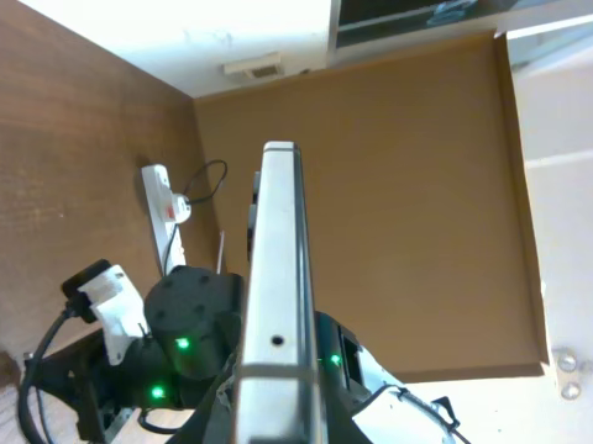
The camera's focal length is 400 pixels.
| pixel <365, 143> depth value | 104.4 cm |
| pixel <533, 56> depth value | 243.2 cm |
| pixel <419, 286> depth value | 105.8 cm |
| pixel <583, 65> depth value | 246.6 cm |
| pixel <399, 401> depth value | 36.2 cm |
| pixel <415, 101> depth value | 102.1 cm |
